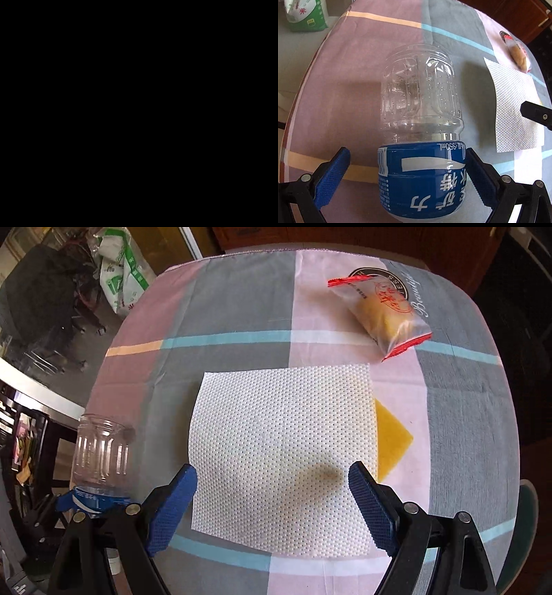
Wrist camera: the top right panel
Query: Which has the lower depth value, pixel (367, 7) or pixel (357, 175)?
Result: pixel (357, 175)
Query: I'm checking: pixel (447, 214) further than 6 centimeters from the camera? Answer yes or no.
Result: Yes.
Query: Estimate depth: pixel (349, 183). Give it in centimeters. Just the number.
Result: 10.5
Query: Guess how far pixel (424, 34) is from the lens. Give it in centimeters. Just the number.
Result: 18.7
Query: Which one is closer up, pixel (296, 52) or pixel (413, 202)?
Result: pixel (413, 202)
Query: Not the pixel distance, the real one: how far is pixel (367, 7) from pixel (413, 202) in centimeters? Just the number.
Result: 26.6
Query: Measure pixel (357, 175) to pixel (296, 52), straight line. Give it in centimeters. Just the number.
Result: 93.7
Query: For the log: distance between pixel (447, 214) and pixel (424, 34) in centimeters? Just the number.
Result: 21.6
